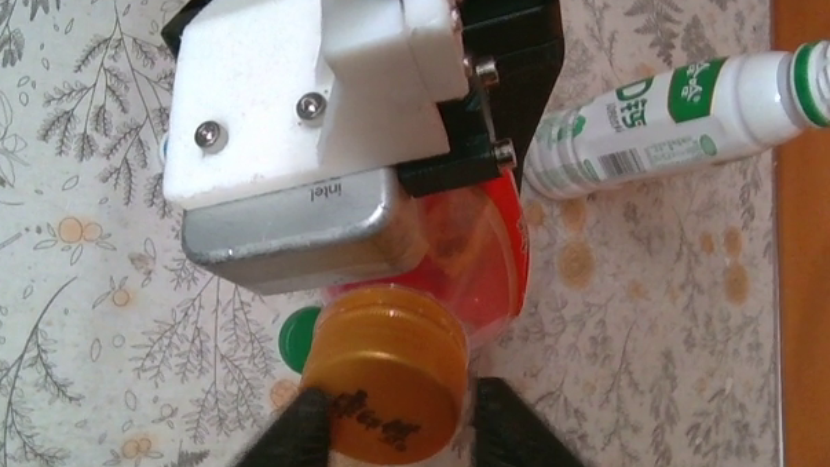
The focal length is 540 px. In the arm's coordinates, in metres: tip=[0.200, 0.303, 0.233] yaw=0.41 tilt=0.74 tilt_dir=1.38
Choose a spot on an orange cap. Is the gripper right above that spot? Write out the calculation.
Orange cap: pixel (387, 353)
Spot straight below the gripper: (402, 406)
Error right in the image ≈ -0.005 m
Error up in the image ≈ 0.011 m
Image right, in the arm's axes = (cos(yaw), sin(yaw)) = (cos(0.41), sin(0.41)) = (0.917, 0.399)
Image up, in the arm's axes = (-sin(yaw), cos(yaw)) = (-0.399, 0.917)
Move = error right · image right + error up · image up = -0.005 · (0.917, 0.399) + 0.011 · (-0.399, 0.917) = (-0.009, 0.008) m
New position = tip + move = (0.200, 0.303) + (-0.009, 0.008) = (0.191, 0.311) m
Length of the move = √((-0.009)² + 0.008²) = 0.012 m
Lined up (within 0.02 m)? 0.012 < 0.02, so yes
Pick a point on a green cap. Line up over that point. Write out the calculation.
Green cap: pixel (296, 335)
Spot straight below the gripper: (402, 406)
Error right in the image ≈ 0.045 m (measured parallel to the ground, though from here the point appears left of the landing spot)
Error up in the image ≈ -0.003 m
Image right, in the arm's axes = (cos(yaw), sin(yaw)) = (cos(0.41), sin(0.41)) = (0.917, 0.399)
Image up, in the arm's axes = (-sin(yaw), cos(yaw)) = (-0.399, 0.917)
Move = error right · image right + error up · image up = 0.045 · (0.917, 0.399) + (-0.003) · (-0.399, 0.917) = (0.042, 0.015) m
New position = tip + move = (0.200, 0.303) + (0.042, 0.015) = (0.242, 0.318) m
Length of the move = √(0.042² + 0.015²) = 0.045 m
Lined up before the move (within 0.02 m)? 0.045 ≥ 0.02, so no
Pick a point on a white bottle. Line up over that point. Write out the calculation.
White bottle: pixel (721, 110)
Spot straight below the gripper: (402, 406)
Error right in the image ≈ 0.218 m
Error up in the image ≈ 0.107 m
Image right, in the arm's axes = (cos(yaw), sin(yaw)) = (cos(0.41), sin(0.41)) = (0.917, 0.399)
Image up, in the arm's axes = (-sin(yaw), cos(yaw)) = (-0.399, 0.917)
Move = error right · image right + error up · image up = 0.218 · (0.917, 0.399) + 0.107 · (-0.399, 0.917) = (0.157, 0.185) m
New position = tip + move = (0.200, 0.303) + (0.157, 0.185) = (0.357, 0.488) m
Length of the move = √(0.157² + 0.185²) = 0.243 m
Lined up before the move (within 0.02 m)? 0.243 ≥ 0.02, so no
